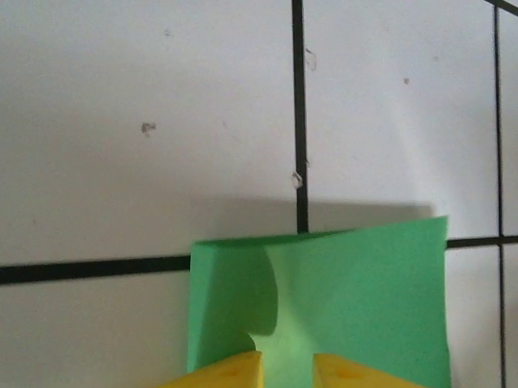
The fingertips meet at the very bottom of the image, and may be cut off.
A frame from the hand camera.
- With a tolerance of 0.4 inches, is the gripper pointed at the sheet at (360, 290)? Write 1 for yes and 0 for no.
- 0
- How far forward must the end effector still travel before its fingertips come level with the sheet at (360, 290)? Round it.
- In the pointing direction, the distance still to close between the jaws and the sheet at (360, 290) is 1 inch.
